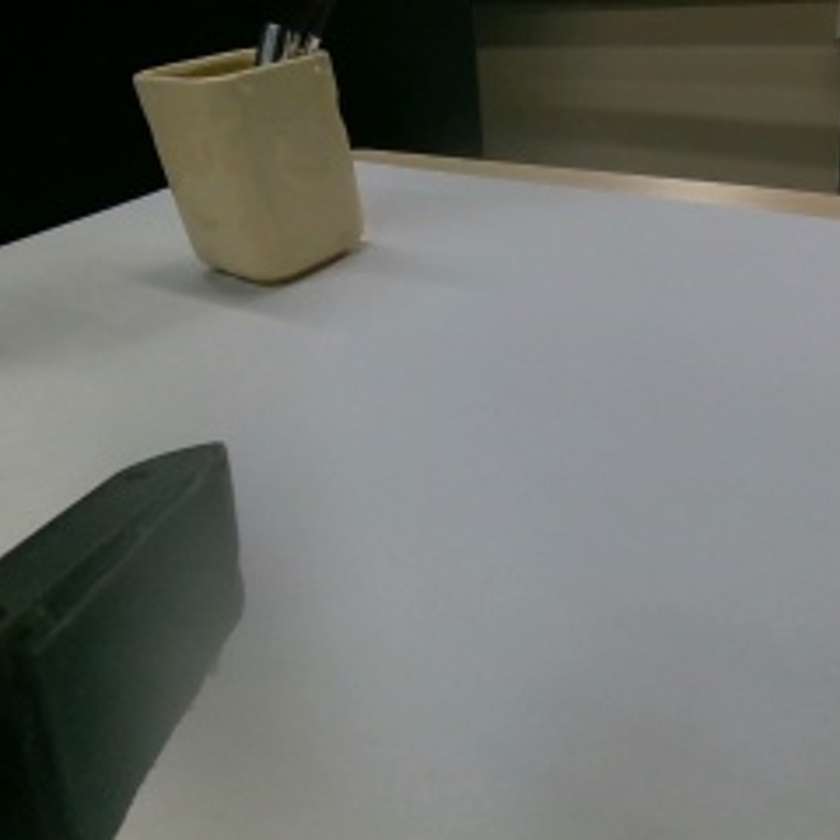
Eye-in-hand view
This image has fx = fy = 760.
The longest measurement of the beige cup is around 13.3cm.
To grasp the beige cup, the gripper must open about 9.3cm.
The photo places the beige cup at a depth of 36.8cm.
